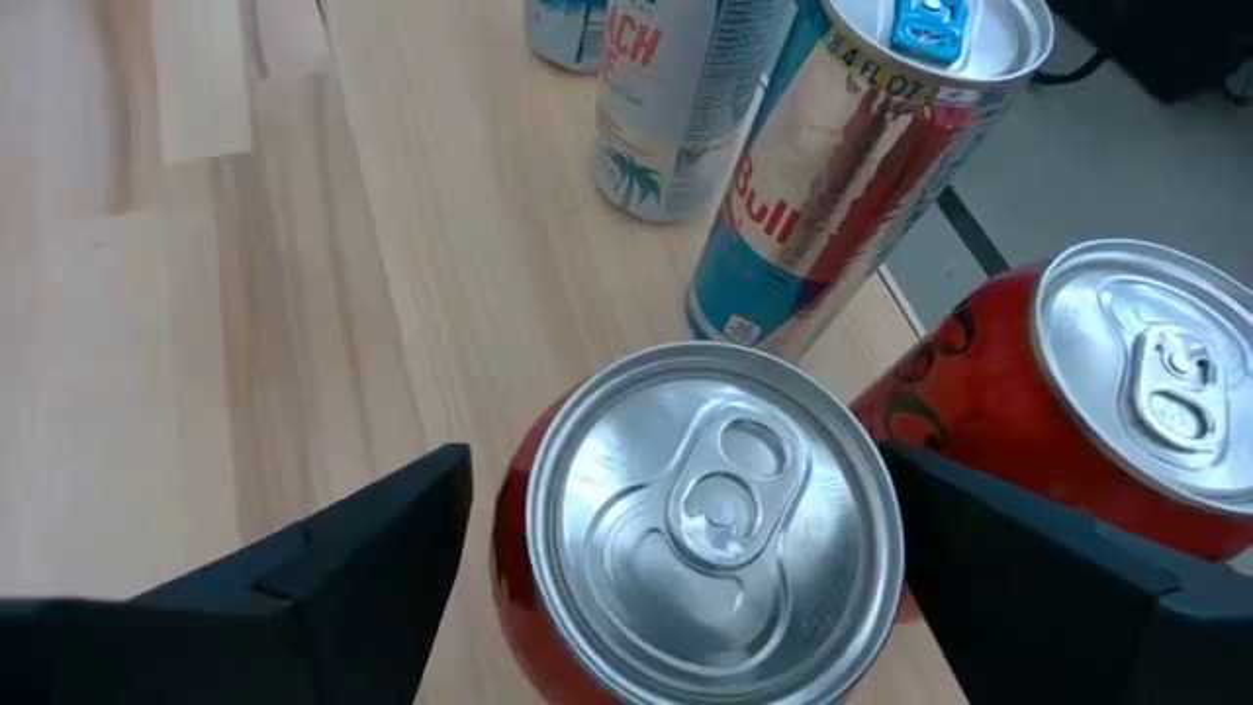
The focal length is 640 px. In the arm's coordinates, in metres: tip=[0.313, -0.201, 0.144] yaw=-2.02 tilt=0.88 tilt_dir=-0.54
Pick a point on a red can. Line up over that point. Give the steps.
Red can: at (707, 512)
Spot straight below the gripper: (682, 465)
Error right in the image ≈ 0.000 m
Error up in the image ≈ -0.013 m
Image right, in the arm's axes = (cos(yaw), sin(yaw)) = (cos(-2.02), sin(-2.02)) = (-0.434, -0.901)
Image up, in the arm's axes = (-sin(yaw), cos(yaw)) = (0.901, -0.434)
Move = error right × image right + error up × image up = 0.000 × (-0.434, -0.901) + (-0.013) × (0.901, -0.434) = (-0.012, 0.006) m
Target = tip + move = (0.313, -0.201) + (-0.012, 0.006) = (0.301, -0.195) m
Distance to move = √((-0.012)² + 0.006²) = 0.013 m
Already lined up (within 0.02 m)? 0.013 < 0.02, so yes
